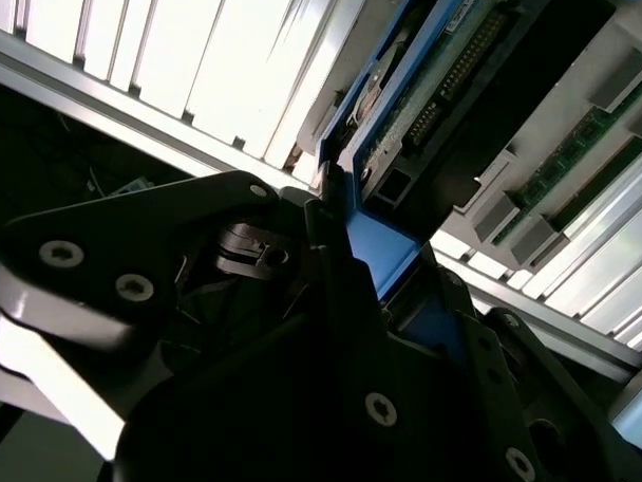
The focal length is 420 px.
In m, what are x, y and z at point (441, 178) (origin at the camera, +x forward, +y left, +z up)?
(0.120, -0.035, 0.018)

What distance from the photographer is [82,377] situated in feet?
0.21

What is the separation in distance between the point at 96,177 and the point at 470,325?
134.9cm

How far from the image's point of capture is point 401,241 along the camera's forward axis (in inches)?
4.99

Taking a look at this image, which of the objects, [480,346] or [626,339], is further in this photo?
[626,339]

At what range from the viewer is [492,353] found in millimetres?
93

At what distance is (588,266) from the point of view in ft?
1.09

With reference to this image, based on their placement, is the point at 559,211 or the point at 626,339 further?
the point at 626,339

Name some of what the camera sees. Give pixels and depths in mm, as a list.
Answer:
- disk [437,88]: 115 mm

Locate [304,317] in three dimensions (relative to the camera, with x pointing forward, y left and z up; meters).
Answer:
(0.088, 0.003, -0.016)

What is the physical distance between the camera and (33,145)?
47.07 inches

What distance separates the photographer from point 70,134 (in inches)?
46.24

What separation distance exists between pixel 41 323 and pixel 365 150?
0.371ft

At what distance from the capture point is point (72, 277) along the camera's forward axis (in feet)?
0.22

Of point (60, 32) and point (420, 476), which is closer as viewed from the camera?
point (420, 476)

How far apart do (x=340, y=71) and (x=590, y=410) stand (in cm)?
23.6

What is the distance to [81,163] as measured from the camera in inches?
47.81

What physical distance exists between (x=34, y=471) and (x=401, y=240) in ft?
4.53
